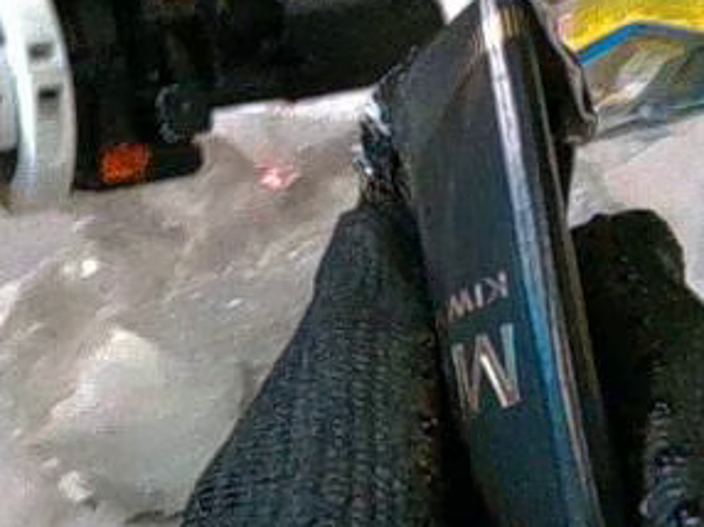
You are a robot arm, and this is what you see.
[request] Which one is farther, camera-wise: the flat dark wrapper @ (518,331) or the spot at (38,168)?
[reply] the spot at (38,168)
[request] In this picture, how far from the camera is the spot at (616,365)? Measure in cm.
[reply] 6.9 cm
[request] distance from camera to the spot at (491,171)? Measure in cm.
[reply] 6.7 cm
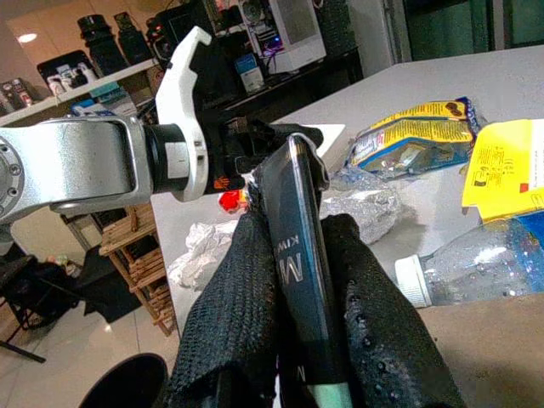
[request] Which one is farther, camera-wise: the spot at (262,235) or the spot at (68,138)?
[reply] the spot at (68,138)
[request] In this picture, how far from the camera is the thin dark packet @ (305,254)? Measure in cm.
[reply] 6.3 cm
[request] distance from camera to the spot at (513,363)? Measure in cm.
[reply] 16.2 cm
